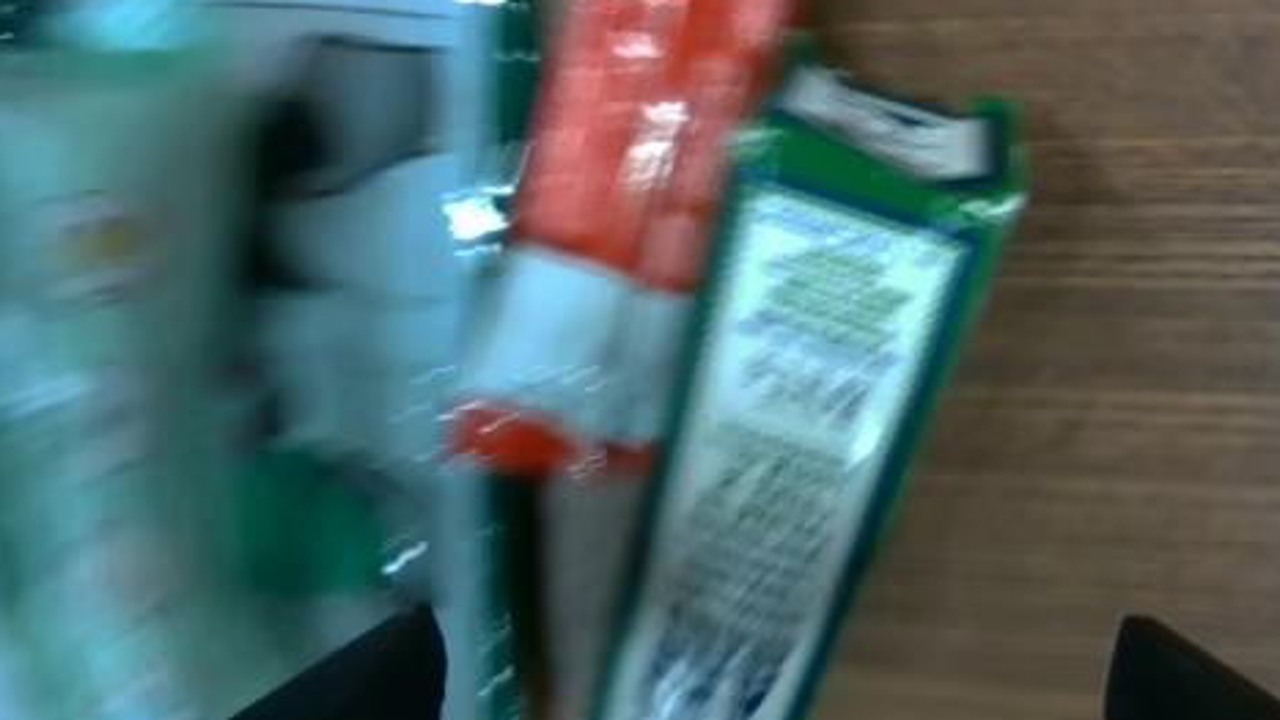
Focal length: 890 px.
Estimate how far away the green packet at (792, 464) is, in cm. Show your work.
Physical span ≈ 2.6 cm
Endpoints: (671, 433), (900, 493)
Span in the image = √((900 - 671)² + (493 - 433)²) = 237 px
Depth = focal length · physical span / span in the image = 890 · 2.6 / 237 = 9.8 cm
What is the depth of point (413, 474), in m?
0.130
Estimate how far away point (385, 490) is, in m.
0.131
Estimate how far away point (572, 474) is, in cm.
13.8
